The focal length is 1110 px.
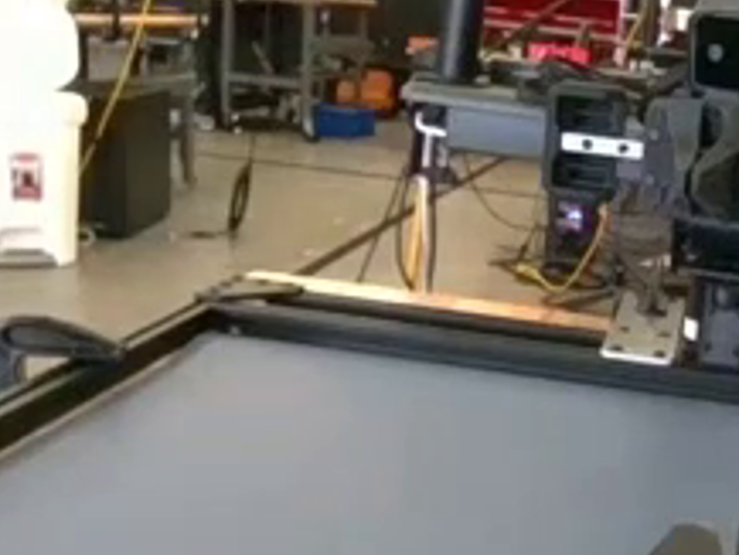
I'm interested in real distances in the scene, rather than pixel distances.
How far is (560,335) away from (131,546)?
0.387m

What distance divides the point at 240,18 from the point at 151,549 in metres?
5.550

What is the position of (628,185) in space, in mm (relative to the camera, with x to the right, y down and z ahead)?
(148, -53, 628)

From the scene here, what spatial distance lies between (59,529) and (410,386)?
0.264 metres

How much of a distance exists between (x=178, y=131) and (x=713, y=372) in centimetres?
471.5

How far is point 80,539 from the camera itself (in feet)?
1.730

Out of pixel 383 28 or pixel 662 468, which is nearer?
pixel 662 468

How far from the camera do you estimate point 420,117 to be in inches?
50.27

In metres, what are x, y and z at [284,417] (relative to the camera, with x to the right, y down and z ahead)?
(-0.047, 0.084, 0.678)

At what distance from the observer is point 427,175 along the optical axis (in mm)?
1338

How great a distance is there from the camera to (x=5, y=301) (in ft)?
12.795

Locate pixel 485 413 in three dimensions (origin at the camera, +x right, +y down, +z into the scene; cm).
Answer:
(7.3, 8.5, 69.0)

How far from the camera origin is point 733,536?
52.2 cm

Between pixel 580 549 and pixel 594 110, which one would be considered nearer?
pixel 580 549

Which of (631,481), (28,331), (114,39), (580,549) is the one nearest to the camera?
(580,549)

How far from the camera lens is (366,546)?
517mm

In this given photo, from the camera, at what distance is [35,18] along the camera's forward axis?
414.4 cm

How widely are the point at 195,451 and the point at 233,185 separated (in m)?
4.978

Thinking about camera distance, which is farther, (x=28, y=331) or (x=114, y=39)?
(x=114, y=39)

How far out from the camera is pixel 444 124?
1264 mm

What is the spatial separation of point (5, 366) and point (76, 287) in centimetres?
347.2

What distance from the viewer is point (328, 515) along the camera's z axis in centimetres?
55.0

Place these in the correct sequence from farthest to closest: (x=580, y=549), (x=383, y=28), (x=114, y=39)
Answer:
1. (x=383, y=28)
2. (x=114, y=39)
3. (x=580, y=549)
